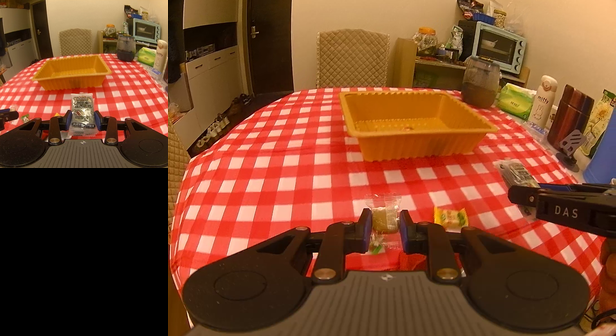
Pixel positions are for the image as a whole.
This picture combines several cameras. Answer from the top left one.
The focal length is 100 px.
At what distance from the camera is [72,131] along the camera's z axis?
0.12 metres

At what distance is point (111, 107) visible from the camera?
10.62 inches

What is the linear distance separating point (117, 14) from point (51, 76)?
1.37m

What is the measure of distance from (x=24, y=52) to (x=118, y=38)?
2.70 m

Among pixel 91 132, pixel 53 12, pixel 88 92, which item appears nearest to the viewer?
pixel 91 132

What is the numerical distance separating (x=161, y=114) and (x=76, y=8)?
1.54 metres

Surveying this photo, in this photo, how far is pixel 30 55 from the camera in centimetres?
263.3

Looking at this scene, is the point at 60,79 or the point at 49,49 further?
the point at 49,49

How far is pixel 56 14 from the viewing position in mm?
1145

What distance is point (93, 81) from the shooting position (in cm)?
33.4

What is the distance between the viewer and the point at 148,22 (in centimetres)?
84.6

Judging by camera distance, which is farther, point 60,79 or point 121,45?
point 121,45

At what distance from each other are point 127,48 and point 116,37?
2.495 ft

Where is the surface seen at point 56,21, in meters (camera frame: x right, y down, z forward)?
(-0.416, -0.968, 1.205)

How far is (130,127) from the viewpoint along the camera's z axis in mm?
67

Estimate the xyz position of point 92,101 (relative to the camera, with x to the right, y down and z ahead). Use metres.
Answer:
(0.014, 0.028, 0.154)

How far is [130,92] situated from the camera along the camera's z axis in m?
0.32

